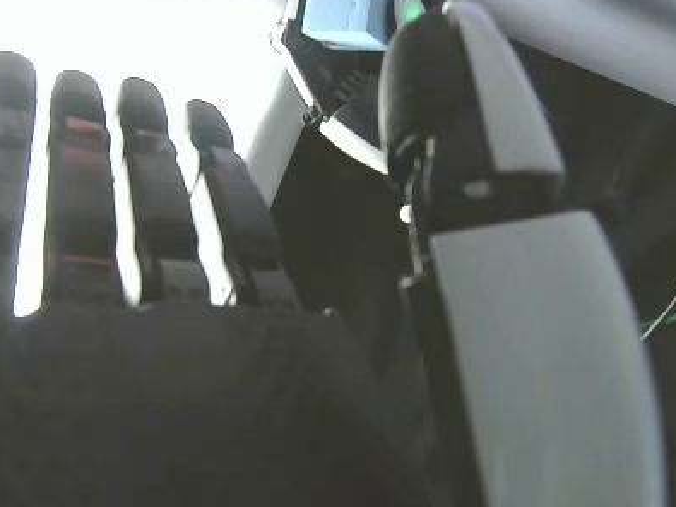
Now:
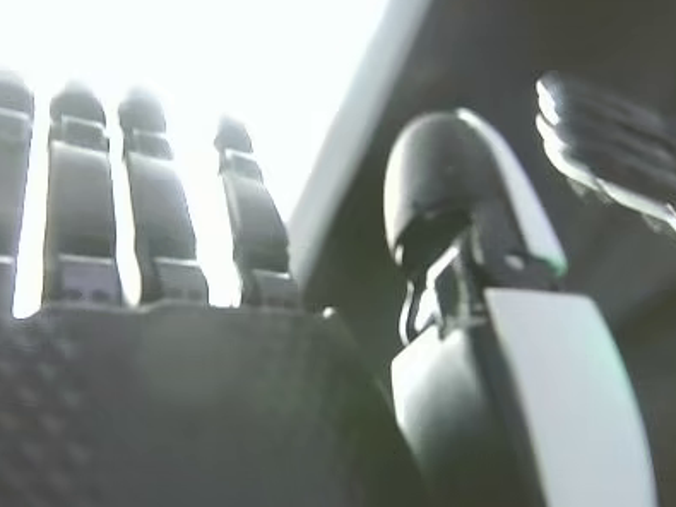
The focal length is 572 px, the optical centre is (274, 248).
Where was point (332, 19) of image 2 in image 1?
[227, 108]
